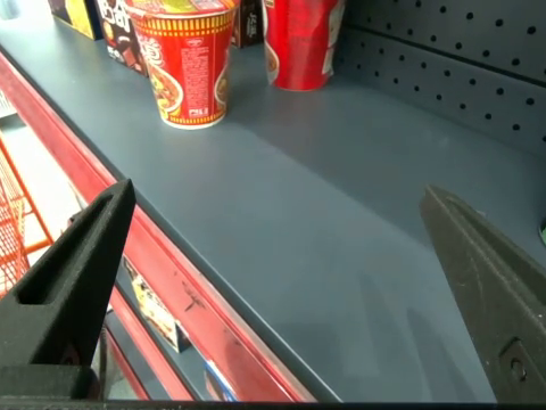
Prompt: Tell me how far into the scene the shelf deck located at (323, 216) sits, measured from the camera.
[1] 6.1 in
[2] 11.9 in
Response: [2]

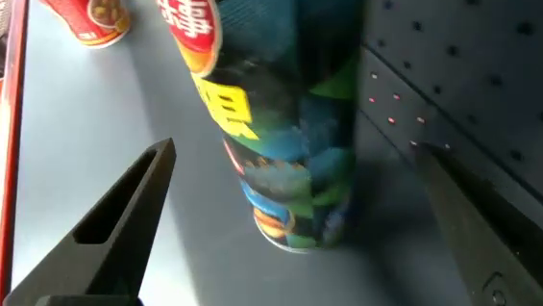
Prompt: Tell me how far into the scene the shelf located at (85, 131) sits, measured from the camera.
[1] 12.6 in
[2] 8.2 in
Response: [1]

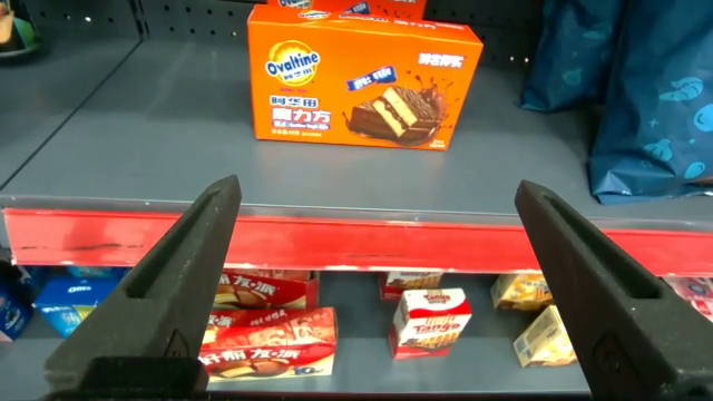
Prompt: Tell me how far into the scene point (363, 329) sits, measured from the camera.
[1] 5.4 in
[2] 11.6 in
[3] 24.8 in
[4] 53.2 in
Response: [3]

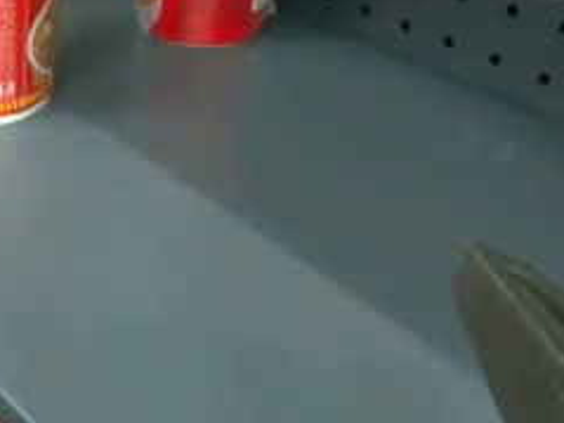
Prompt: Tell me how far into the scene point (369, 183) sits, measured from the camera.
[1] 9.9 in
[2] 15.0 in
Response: [2]

